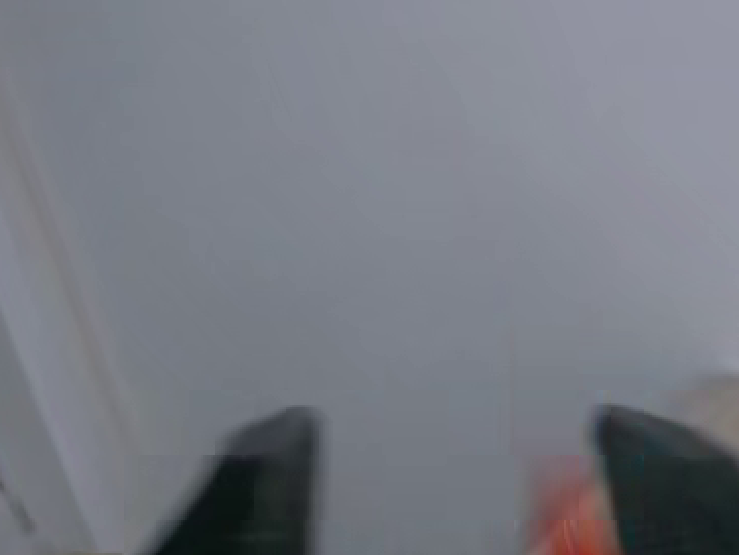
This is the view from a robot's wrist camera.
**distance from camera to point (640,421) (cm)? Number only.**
9.5

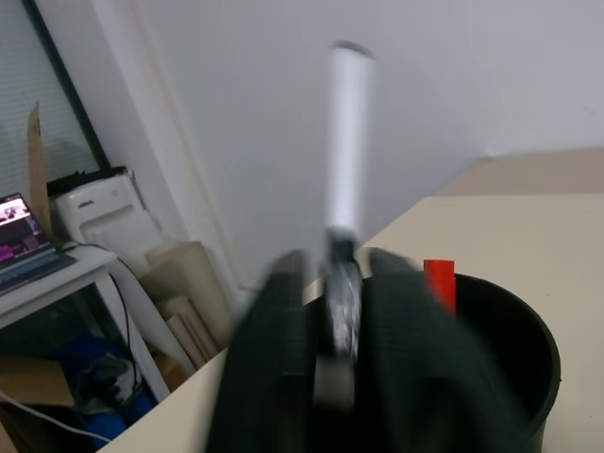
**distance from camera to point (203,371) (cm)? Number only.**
33.9

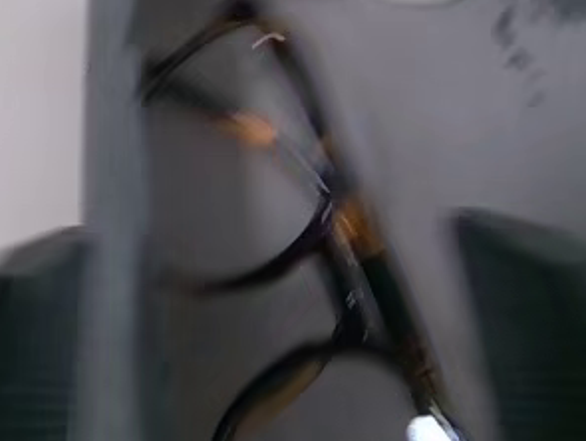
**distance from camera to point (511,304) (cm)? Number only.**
8.9

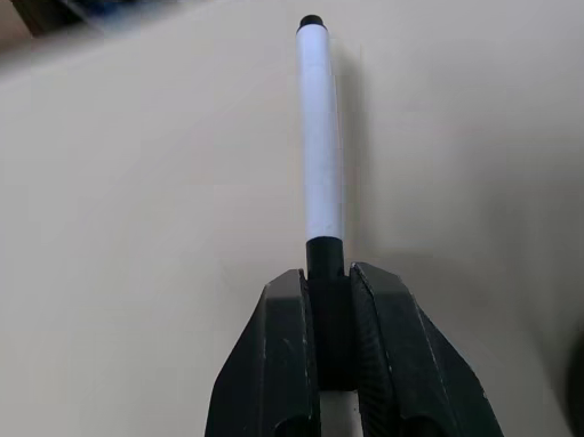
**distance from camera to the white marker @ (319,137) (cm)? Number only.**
10.8

